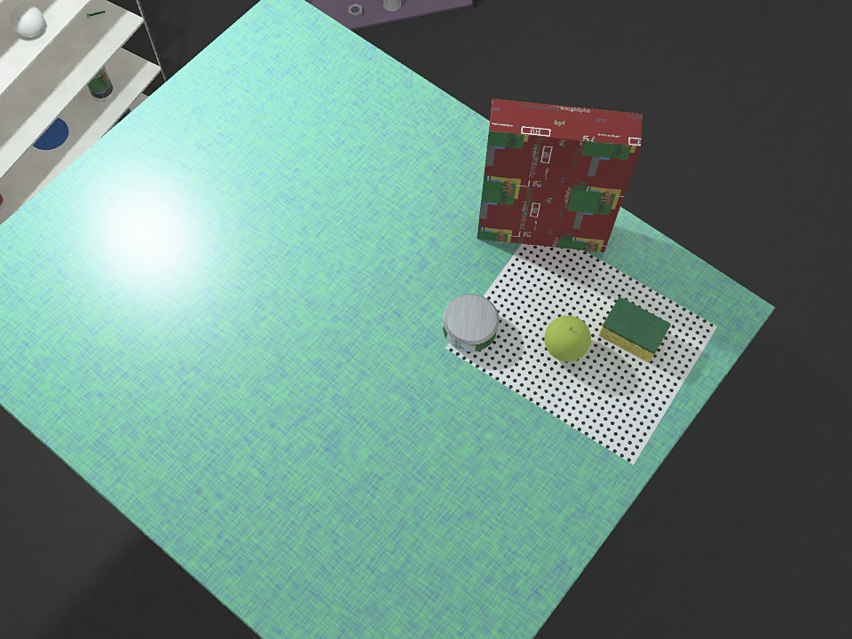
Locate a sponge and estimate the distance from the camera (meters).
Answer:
(634, 329), 1.485 meters

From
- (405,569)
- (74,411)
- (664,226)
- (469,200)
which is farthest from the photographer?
(664,226)

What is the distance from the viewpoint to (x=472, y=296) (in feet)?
4.958

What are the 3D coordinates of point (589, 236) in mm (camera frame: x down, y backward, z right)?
(-129, -1547, 255)

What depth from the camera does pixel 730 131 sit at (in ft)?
8.867

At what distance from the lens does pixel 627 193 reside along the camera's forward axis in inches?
102.91

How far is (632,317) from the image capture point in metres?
1.494

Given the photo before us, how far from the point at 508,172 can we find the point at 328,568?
60.8cm

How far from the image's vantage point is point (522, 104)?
1355 millimetres

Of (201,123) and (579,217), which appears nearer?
(579,217)

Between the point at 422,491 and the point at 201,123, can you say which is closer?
the point at 422,491

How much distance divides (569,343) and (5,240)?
35.61 inches

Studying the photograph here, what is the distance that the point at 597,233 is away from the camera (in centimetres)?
153.7

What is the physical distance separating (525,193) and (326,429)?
454mm

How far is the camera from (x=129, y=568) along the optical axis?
2185mm

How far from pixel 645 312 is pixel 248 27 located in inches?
34.30

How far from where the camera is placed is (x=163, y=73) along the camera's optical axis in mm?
2561

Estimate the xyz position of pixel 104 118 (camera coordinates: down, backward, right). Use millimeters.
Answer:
(-501, -2477, -801)
